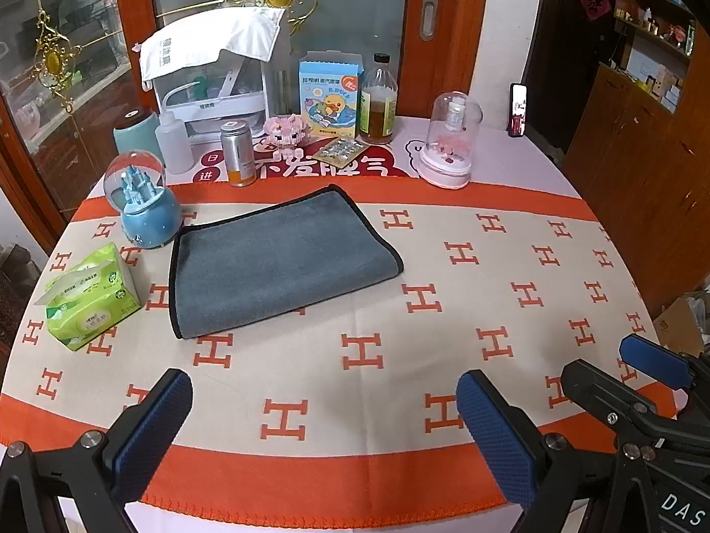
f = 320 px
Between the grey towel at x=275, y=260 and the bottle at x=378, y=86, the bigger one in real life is the grey towel.
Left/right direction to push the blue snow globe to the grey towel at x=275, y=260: right.
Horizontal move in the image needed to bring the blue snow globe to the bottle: right.
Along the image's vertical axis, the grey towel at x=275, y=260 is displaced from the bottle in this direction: down.
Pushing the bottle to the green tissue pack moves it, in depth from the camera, closer
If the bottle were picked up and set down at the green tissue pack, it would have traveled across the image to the left.
